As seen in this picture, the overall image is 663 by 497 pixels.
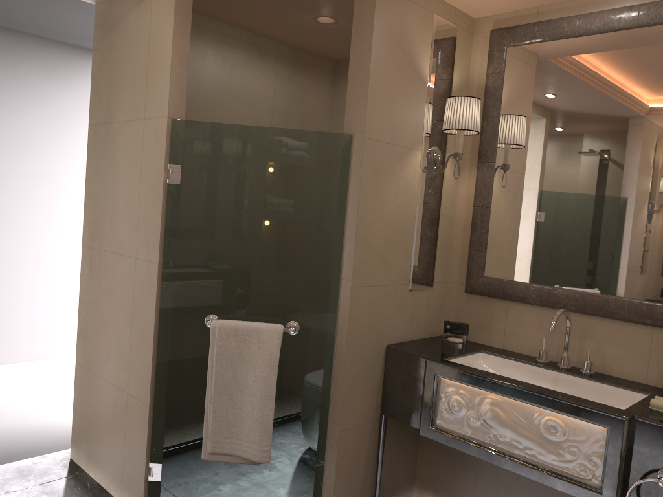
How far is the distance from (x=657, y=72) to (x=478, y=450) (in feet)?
5.54

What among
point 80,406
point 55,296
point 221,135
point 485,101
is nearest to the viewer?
point 485,101

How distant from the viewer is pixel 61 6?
378 cm

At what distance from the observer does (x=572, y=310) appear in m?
2.55

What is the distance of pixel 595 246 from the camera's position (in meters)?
2.49

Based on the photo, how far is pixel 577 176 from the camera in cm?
255

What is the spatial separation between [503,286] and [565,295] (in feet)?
0.98

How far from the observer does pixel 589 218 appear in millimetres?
2513

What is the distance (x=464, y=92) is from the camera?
2.94 metres

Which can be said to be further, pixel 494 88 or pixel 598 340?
pixel 494 88

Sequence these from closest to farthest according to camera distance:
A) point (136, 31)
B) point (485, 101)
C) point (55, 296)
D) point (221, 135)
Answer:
point (136, 31) < point (485, 101) < point (55, 296) < point (221, 135)

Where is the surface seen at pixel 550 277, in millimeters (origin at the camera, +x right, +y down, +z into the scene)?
(1001, 132, 2631)

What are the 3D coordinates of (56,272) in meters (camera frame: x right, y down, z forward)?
(-2.33, 0.20, 4.87)

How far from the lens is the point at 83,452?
3.01m

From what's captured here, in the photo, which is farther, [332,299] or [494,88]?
[332,299]

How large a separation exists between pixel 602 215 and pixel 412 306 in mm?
944

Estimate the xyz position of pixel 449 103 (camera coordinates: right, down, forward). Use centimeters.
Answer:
(54, -67, 266)

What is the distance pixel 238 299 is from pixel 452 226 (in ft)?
10.2

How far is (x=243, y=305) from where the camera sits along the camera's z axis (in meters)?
5.61

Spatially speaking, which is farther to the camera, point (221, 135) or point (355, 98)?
point (221, 135)

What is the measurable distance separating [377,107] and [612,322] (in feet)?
4.48

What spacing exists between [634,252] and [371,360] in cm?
121

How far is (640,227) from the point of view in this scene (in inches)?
93.3
